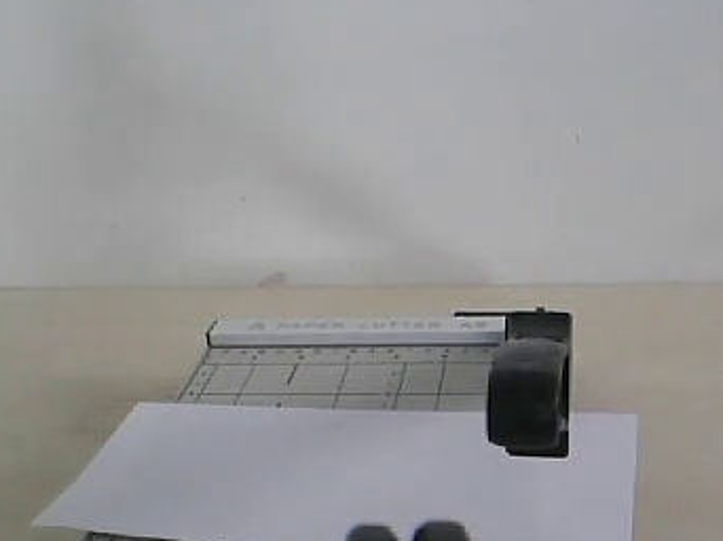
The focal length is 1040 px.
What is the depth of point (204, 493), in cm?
44.6
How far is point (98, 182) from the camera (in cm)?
72.4
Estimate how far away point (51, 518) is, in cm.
43.8
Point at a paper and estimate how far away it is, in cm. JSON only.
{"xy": [242, 478], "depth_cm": 45.4}
